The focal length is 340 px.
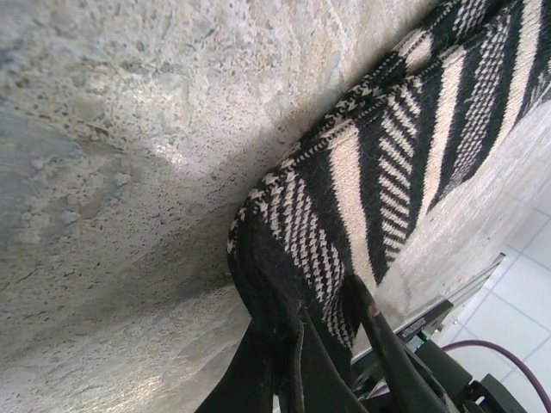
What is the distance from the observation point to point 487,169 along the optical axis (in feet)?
0.683

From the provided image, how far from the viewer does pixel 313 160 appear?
83 millimetres

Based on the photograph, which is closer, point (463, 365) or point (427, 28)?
point (427, 28)

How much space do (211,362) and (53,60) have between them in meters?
0.111

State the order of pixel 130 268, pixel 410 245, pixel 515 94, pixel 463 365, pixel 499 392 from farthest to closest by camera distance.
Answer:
pixel 463 365 > pixel 499 392 > pixel 410 245 > pixel 515 94 > pixel 130 268

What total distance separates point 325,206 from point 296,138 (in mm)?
21

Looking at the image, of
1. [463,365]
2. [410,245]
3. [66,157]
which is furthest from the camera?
[463,365]

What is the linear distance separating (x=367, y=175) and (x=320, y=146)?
0.92 inches

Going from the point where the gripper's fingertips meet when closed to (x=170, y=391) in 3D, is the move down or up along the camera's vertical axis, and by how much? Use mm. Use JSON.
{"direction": "down", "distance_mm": 32}

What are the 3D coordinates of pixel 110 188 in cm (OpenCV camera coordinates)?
(-3.1, -0.4, 6.3)

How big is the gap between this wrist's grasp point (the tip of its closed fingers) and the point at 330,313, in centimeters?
3.1

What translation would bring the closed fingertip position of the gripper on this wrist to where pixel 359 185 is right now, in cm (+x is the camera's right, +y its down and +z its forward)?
(2.4, -4.0, 0.4)

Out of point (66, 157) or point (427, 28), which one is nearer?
point (66, 157)

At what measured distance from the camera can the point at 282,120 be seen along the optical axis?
0.262ft

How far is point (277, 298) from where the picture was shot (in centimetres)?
8.3

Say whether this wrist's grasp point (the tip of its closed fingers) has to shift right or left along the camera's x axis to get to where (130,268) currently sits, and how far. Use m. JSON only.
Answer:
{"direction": "left", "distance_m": 0.034}

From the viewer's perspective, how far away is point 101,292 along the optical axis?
0.075m

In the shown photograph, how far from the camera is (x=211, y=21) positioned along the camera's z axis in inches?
2.25

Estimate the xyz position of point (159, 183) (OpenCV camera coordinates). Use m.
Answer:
(-0.023, -0.005, 0.069)

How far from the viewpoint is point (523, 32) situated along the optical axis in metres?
0.112

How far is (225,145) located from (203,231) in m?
0.023

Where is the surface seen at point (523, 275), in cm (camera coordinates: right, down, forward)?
(40.0, 10.9, 53.7)

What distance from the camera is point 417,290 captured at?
272 mm

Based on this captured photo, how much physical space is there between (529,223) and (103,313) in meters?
0.620

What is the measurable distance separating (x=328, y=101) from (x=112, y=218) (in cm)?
5.8

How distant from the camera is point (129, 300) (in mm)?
81
